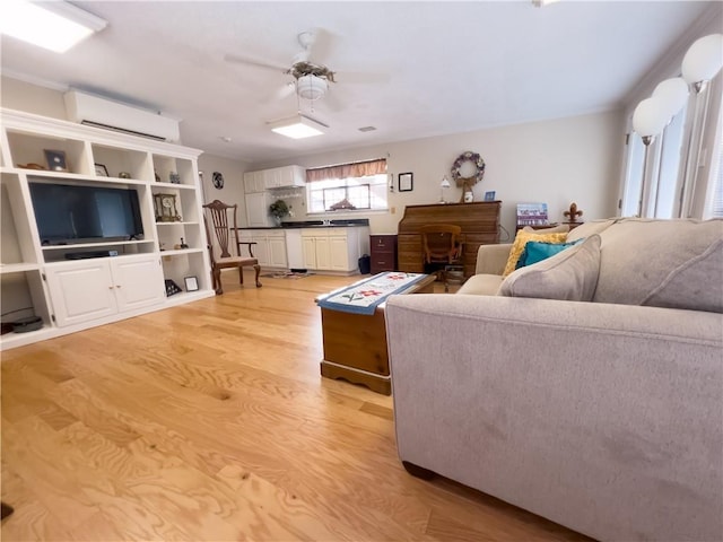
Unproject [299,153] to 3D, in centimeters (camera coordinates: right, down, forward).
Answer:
(-115, -220, 544)

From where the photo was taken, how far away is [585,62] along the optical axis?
2.50 meters

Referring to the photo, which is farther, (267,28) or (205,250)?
(205,250)

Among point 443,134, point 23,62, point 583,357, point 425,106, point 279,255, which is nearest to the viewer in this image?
point 583,357

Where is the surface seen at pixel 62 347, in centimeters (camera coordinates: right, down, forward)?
(-227, 58, 221)

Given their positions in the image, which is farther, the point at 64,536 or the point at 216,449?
the point at 216,449

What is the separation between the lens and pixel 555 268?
759 mm

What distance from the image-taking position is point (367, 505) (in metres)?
0.92

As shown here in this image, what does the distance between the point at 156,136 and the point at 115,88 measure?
535 millimetres

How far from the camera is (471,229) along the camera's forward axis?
12.9 feet

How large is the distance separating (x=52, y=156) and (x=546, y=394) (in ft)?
12.6

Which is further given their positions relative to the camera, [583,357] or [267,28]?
[267,28]

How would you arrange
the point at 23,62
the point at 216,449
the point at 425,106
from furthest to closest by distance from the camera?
the point at 425,106, the point at 23,62, the point at 216,449

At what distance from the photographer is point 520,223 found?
4.02 m

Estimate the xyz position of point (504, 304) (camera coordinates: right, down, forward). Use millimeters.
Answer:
(350, 82, 715)

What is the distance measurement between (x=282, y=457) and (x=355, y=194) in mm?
4731

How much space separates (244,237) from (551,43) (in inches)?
204

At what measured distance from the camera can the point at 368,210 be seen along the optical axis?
5219 mm

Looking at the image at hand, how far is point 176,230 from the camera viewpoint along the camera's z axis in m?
3.59

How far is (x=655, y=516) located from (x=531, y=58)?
2980 millimetres

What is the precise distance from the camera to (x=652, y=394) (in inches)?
23.1

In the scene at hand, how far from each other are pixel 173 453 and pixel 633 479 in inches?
57.0

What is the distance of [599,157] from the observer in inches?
148
